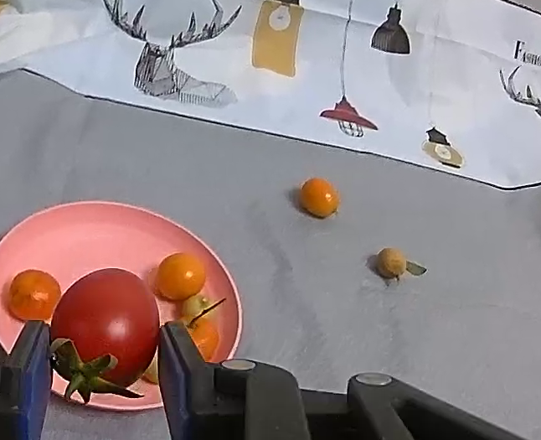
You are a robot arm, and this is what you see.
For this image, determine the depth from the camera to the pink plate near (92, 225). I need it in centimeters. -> 51.4 cm
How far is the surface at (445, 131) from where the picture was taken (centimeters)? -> 85.0 cm
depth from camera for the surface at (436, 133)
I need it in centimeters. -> 84.2 cm
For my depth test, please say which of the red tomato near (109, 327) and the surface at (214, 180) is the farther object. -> the surface at (214, 180)
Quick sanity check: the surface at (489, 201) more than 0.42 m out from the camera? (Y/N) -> Y
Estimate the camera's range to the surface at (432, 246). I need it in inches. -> 26.4 in
